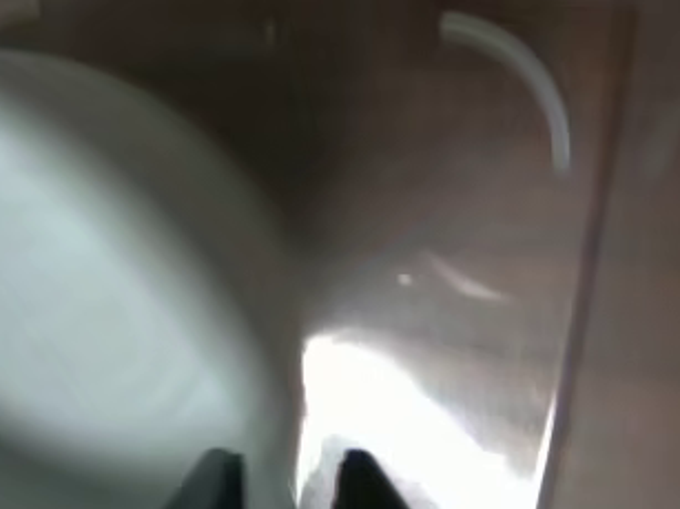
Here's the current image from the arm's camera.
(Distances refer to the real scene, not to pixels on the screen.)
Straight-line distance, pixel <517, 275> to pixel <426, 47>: 0.051 m.
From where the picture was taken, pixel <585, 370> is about 0.160 m away.
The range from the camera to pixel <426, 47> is 0.145 m.
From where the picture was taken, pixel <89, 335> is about 0.161 m away.
